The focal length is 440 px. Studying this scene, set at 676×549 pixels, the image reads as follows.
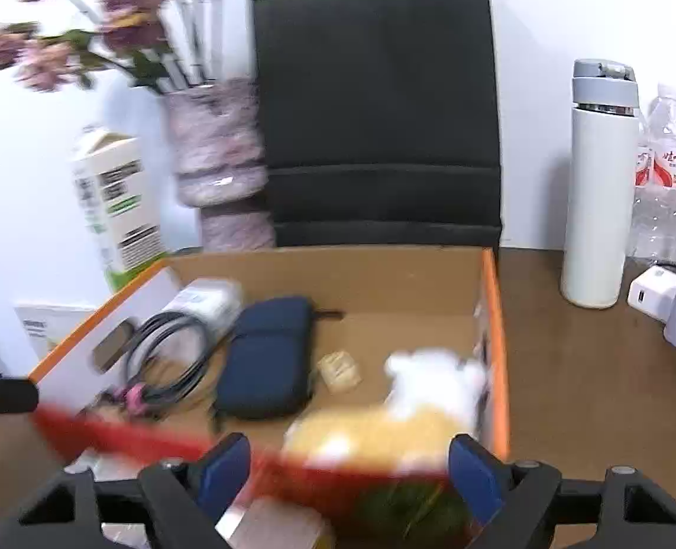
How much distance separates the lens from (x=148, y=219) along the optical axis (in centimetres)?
49.1

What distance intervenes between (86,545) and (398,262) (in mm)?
339

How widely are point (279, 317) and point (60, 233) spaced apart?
719 mm

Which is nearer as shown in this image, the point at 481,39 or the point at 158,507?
the point at 158,507

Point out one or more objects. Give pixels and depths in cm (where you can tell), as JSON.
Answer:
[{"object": "coiled black cable", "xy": [172, 349]}, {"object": "tan box", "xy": [279, 532], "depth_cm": 18.3}, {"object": "navy pouch", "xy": [270, 355], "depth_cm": 31.7}, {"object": "white flask", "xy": [598, 195], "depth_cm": 32.9}]

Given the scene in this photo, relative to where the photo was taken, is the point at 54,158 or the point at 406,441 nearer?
the point at 406,441

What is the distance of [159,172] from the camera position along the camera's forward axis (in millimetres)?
653

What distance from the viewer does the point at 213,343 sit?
0.359 m

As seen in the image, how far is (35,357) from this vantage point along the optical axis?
3.671 feet

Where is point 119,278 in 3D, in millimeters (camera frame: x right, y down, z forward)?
(-266, -3, 491)

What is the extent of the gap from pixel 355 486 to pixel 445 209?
309mm

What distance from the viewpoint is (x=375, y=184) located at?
0.442m

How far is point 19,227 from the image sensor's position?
0.853 meters

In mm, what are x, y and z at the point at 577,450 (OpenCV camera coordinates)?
(153, 107, 234)

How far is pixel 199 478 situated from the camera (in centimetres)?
9.4

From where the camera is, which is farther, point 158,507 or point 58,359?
point 58,359

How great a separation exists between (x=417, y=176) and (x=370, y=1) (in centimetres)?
18.4

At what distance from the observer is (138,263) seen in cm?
49.1
